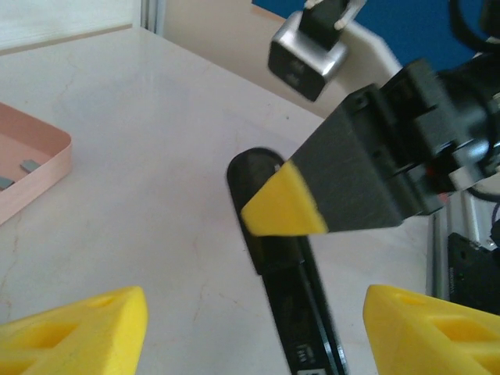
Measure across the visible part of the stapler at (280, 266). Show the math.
Real size ≈ 2.9 cm
Edges: (259, 274), (313, 256)
Apparent size = sqrt((313 - 259)^2 + (274 - 256)^2) = 57 px
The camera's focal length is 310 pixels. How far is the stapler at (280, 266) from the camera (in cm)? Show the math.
Distance from the camera = focal length * real size / apparent size = 310 * 2.9 / 57 = 15.8 cm
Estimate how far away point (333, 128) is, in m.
0.13
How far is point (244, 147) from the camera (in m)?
0.48
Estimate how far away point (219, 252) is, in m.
0.34
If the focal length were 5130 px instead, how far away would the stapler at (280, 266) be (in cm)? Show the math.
Distance from the camera = focal length * real size / apparent size = 5130 * 2.9 / 57 = 261.0 cm
